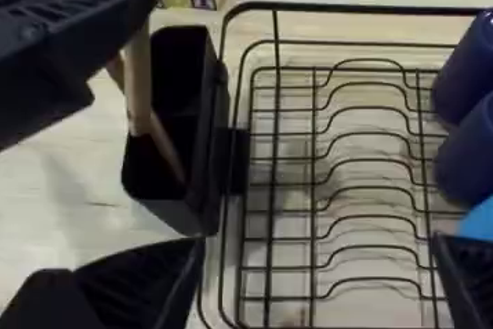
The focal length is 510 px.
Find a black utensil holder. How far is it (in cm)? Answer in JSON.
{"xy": [189, 75], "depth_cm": 45.7}
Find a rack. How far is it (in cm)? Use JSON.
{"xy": [322, 246], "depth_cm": 47.7}
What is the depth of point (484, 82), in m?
0.434
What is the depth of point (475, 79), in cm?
43.7
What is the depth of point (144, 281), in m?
0.154
